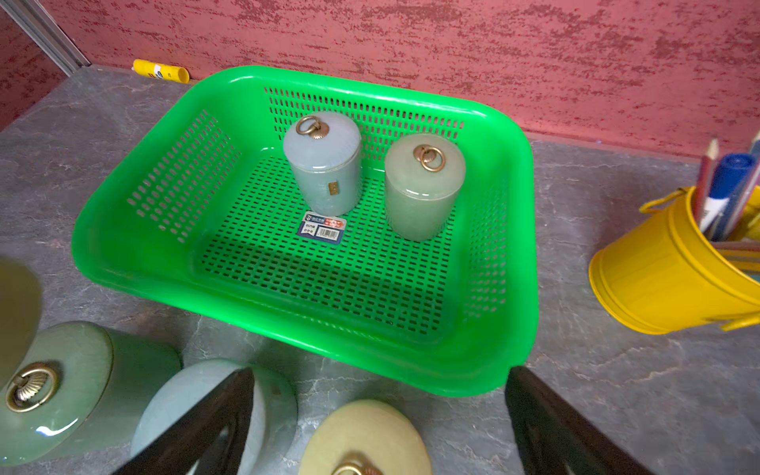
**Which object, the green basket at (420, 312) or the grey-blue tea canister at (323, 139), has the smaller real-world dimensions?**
grey-blue tea canister

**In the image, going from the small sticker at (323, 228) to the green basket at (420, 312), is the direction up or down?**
down

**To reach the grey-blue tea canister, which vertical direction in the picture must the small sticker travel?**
up

